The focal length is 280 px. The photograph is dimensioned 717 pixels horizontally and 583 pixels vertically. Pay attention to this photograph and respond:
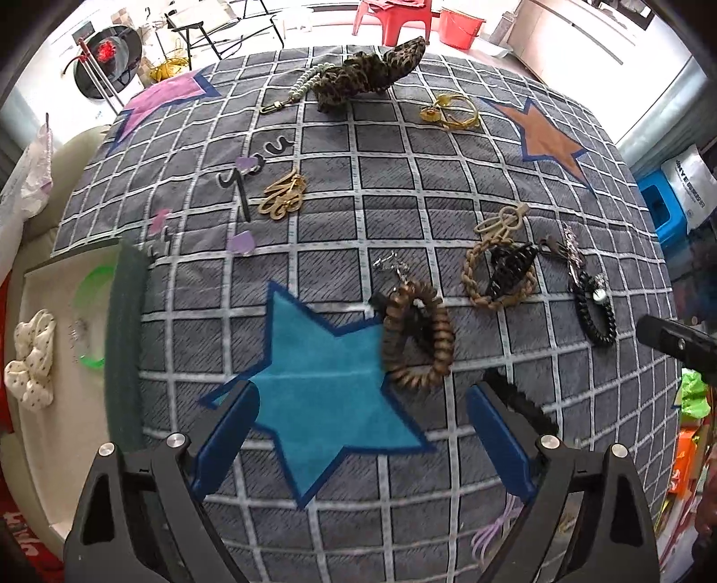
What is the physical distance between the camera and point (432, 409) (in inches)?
5.85

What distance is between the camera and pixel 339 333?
6.15 inches

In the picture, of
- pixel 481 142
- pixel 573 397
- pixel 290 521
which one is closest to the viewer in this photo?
pixel 290 521

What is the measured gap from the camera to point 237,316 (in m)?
0.15

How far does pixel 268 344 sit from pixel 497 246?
0.16m

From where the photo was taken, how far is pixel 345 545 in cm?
12.5

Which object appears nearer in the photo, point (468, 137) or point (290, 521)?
point (290, 521)

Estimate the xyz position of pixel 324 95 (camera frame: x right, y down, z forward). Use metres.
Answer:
(-0.030, -0.170, 0.174)

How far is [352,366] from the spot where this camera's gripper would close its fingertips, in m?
0.02

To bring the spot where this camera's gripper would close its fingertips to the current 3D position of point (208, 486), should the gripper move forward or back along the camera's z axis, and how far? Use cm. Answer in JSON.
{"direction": "back", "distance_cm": 7.1}

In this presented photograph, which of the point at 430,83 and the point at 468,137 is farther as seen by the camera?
the point at 430,83

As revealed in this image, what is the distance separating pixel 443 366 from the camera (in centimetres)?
13.7

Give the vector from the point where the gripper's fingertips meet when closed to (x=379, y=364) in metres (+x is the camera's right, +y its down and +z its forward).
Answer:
(0.010, -0.002, 0.023)

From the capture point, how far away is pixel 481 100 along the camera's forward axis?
0.22 m

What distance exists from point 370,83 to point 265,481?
301 millimetres

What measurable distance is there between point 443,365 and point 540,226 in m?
0.15

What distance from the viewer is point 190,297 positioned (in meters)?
0.15

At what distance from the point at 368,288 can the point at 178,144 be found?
0.23 meters

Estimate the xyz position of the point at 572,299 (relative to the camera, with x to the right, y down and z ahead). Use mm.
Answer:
(166, -5, 171)

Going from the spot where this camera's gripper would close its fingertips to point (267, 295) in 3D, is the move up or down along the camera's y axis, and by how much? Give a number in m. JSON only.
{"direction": "up", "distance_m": 0.042}

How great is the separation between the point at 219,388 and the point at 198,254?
8.9cm

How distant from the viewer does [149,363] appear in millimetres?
143

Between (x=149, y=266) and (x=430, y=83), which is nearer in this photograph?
(x=149, y=266)

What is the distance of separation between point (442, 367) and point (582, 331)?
0.441 ft

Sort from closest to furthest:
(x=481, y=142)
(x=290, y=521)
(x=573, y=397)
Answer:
1. (x=290, y=521)
2. (x=573, y=397)
3. (x=481, y=142)

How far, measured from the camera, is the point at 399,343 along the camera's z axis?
0.15m

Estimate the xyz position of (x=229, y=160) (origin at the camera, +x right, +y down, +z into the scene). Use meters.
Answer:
(-0.107, -0.117, 0.182)
